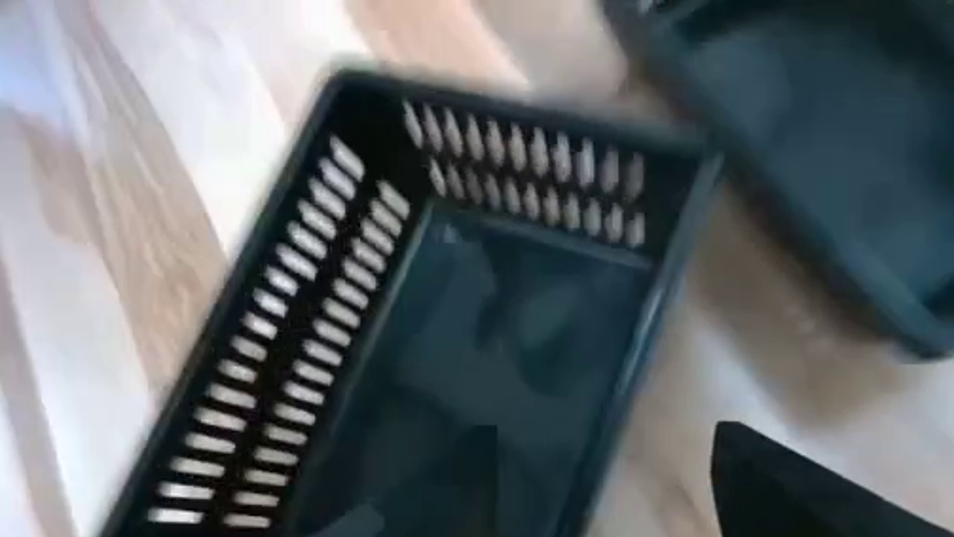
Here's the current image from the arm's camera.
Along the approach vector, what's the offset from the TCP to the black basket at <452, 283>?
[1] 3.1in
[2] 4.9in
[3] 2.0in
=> [2] 4.9in
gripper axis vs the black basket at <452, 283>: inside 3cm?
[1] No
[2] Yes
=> [1] No
